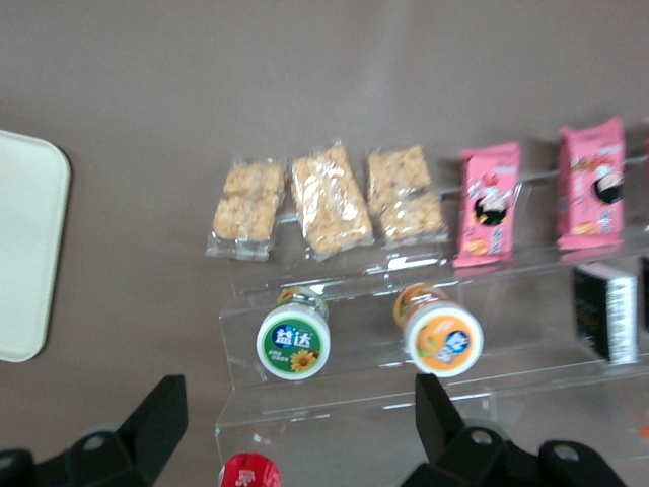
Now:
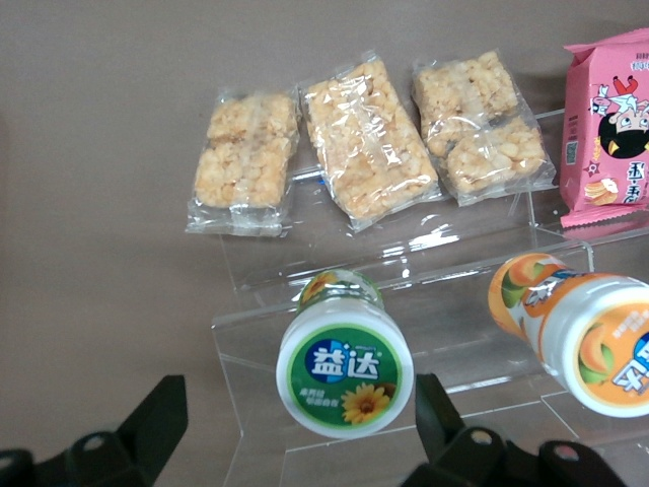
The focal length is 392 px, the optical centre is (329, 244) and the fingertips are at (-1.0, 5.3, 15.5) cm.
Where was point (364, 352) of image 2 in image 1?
[303, 332]
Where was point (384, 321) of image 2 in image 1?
[316, 317]
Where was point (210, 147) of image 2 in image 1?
[225, 198]
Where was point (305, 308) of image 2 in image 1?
[276, 308]
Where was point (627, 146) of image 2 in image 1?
[490, 219]
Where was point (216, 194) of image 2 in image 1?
[227, 231]
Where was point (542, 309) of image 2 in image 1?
[408, 317]
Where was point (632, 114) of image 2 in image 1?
[494, 199]
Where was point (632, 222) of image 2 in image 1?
[497, 266]
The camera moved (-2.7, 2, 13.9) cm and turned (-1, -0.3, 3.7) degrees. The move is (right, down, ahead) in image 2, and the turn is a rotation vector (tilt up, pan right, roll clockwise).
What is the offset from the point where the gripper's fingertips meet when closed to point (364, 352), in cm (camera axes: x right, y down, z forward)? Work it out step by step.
Match in image 1: (303, 332)
Lens distortion: small
Without the rotation = (303, 332) rotated by (1, 0.3, -3.7) degrees = (311, 326)
Shift in x = 311 − 364 = -53 px
Pixels from centre = 311 − 329 = -18 px
Depth = (focal length × move right − pixels from centre × move ahead) ÷ shift = (392 × (-2.7) − (-18) × 13.9) ÷ (-53) = (-1058.4 − (-250.2)) ÷ (-53) = -808.2 ÷ (-53) = 15.2 cm
Right of the camera = (x − centre x) × depth ÷ focal length = (364 − 329) × 15.2 ÷ 392 = 1.4 cm
Down from the camera = (y − centre y) × depth ÷ focal length = (352 − 244) × 15.2 ÷ 392 = 4.2 cm
From the fingertips = (right, down, depth) − fingertips = (1.4, 4.2, 15.2) − (-1.0, 5.3, 15.5) = (2.4, -1.1, -0.3) cm
Between the fingers? maybe
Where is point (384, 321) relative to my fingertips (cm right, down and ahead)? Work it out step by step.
Match in image 1: (316, 317)
Lens distortion: small
Without the rotation = (316, 317) rotated by (1, 0.3, -3.7) degrees = (323, 311)
Shift in x = 323 − 384 = -61 px
Pixels from centre = 323 − 329 = -6 px
Depth = (focal length × move right − pixels from centre × move ahead) ÷ shift = (392 × (-2.7) − (-6) × 13.9) ÷ (-61) = (-1058.4 − (-83.4)) ÷ (-61) = -975 ÷ (-61) = 16.0 cm
Right of the camera = (x − centre x) × depth ÷ focal length = (384 − 329) × 16.0 ÷ 392 = 2.2 cm
Down from the camera = (y − centre y) × depth ÷ focal length = (321 − 244) × 16.0 ÷ 392 = 3.1 cm
From the fingertips = (right, down, depth) − fingertips = (2.2, 3.1, 16.0) − (-1.0, 5.3, 15.5) = (3.2, -2.2, 0.5) cm
Between the fingers? no
